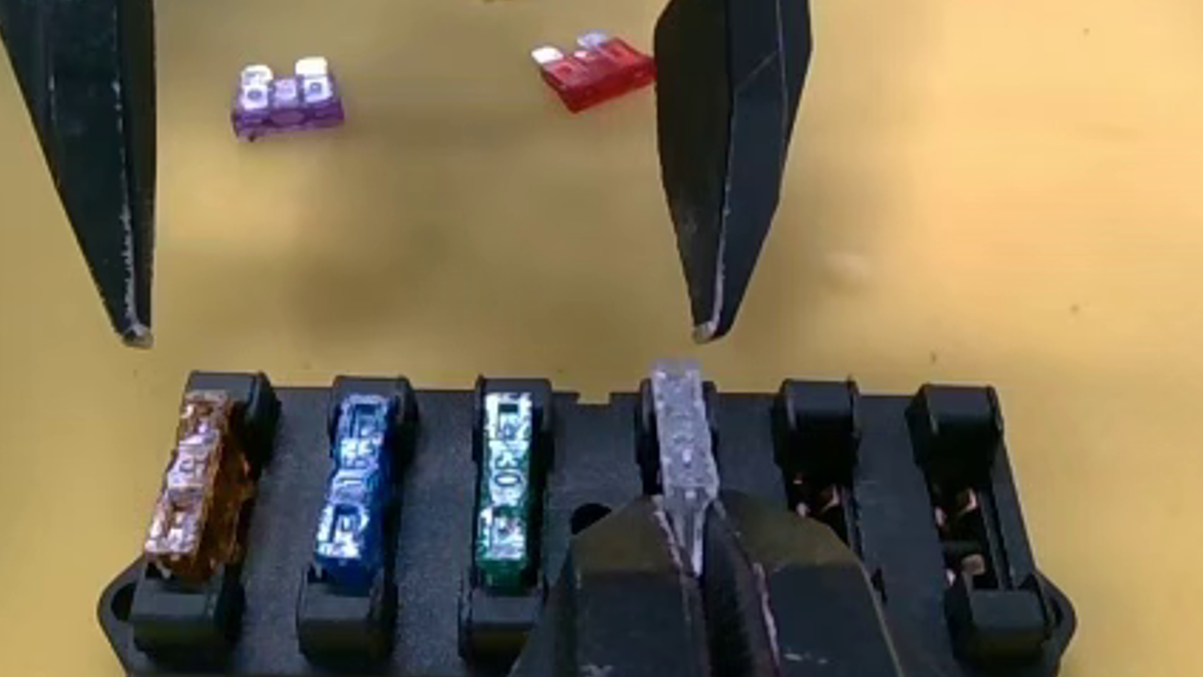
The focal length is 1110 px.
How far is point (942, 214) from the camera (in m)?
0.18
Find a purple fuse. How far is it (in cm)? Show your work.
Pixel: (268, 103)
Edge pixels: (235, 105), (333, 89)
Span in pixels = sqrt((333 - 235)**2 + (105 - 89)**2) = 99 px
True span ~ 1.6 cm
Distance from the camera = focal length * true span / span in pixels = 1110 * 1.6 / 99 = 17.9 cm
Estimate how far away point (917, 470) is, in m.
0.13
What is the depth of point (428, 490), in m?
0.12
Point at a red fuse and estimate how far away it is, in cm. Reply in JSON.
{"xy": [604, 69], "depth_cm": 19.1}
